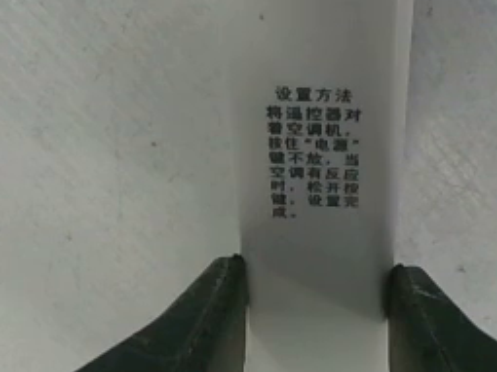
Q: What's the actual width across the small label at (310, 123)?
A: 1.5 centimetres.
